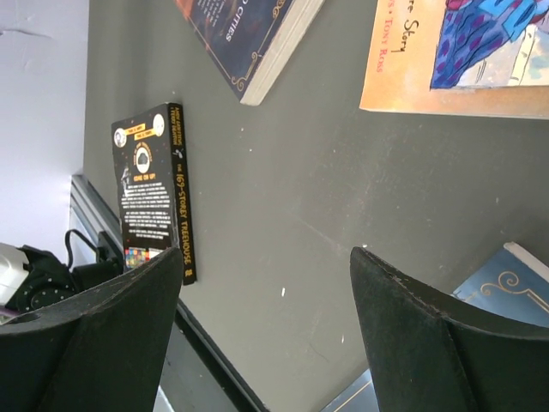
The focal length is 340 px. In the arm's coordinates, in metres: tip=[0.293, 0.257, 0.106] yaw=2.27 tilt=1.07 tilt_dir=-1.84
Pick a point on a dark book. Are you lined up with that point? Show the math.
Dark book: at (509, 287)
Spot straight below the gripper: (371, 234)
Error right in the picture ≈ 0.079 m
Error up in the picture ≈ -0.014 m
Picture right, in the arm's axes = (cos(yaw), sin(yaw)) = (cos(2.27), sin(2.27)) = (-0.644, 0.765)
Picture up, in the arm's axes = (-sin(yaw), cos(yaw)) = (-0.765, -0.644)
Move = error right × picture right + error up × picture up = 0.079 × (-0.644, 0.765) + (-0.014) × (-0.765, -0.644) = (-0.040, 0.069) m
New position = tip + move = (0.293, 0.257) + (-0.040, 0.069) = (0.253, 0.326) m
Length of the move = √((-0.040)² + 0.069²) = 0.080 m
Lined up (within 0.02 m)? 0.080 ≥ 0.02, so no
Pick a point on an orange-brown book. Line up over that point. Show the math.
Orange-brown book: at (472, 57)
Spot straight below the gripper: (371, 234)
Error right in the picture ≈ 0.057 m
Error up in the picture ≈ 0.092 m
Picture right, in the arm's axes = (cos(yaw), sin(yaw)) = (cos(2.27), sin(2.27)) = (-0.644, 0.765)
Picture up, in the arm's axes = (-sin(yaw), cos(yaw)) = (-0.765, -0.644)
Move = error right × picture right + error up × picture up = 0.057 × (-0.644, 0.765) + 0.092 × (-0.765, -0.644) = (-0.107, -0.016) m
New position = tip + move = (0.293, 0.257) + (-0.107, -0.016) = (0.186, 0.241) m
Length of the move = √((-0.107)² + (-0.016)²) = 0.108 m
Lined up to begin with (within 0.02 m)? 0.108 ≥ 0.02, so no
